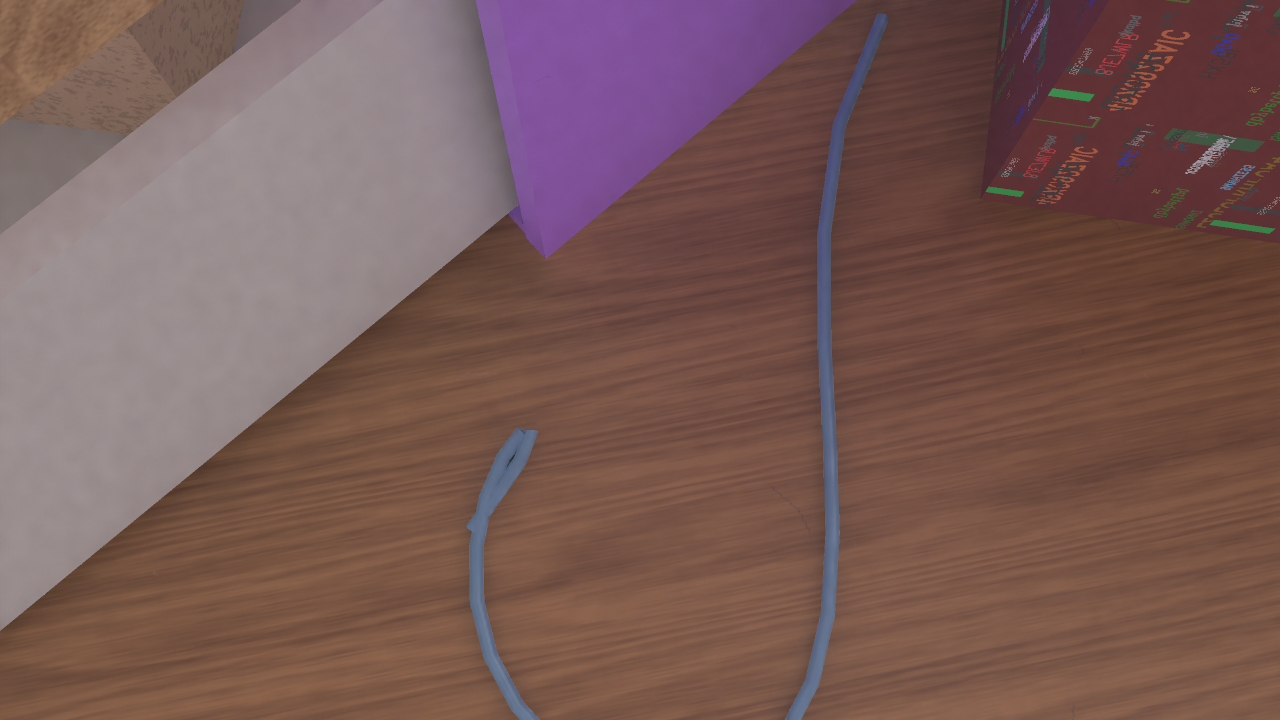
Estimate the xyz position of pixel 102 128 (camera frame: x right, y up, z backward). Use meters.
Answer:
(-0.121, 0.052, -0.362)

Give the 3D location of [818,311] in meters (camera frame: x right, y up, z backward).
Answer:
(0.040, 0.011, -0.363)

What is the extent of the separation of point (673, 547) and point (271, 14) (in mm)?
154

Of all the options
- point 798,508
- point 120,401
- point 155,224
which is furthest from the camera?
point 798,508

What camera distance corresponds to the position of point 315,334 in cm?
33.6

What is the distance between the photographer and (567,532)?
0.354 m

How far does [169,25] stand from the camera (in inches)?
12.77

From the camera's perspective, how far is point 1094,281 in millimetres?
368

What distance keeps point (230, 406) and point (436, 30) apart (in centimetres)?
10.9

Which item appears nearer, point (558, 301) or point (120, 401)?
point (120, 401)

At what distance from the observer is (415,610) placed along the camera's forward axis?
13.79 inches

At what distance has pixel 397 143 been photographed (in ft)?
0.942

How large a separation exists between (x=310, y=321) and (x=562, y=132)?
0.219 ft

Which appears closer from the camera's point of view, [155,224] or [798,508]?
[155,224]

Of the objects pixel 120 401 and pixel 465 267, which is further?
pixel 465 267

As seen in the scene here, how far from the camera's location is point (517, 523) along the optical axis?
0.355 meters

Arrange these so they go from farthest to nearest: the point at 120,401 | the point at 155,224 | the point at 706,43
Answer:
the point at 706,43
the point at 120,401
the point at 155,224

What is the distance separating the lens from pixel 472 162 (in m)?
0.322

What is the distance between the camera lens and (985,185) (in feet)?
1.205

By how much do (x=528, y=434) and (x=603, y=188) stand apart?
0.057 m

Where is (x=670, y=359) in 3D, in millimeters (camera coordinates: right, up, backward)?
(7, 0, -363)

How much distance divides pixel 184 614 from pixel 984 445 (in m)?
0.180

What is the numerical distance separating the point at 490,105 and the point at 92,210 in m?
0.092
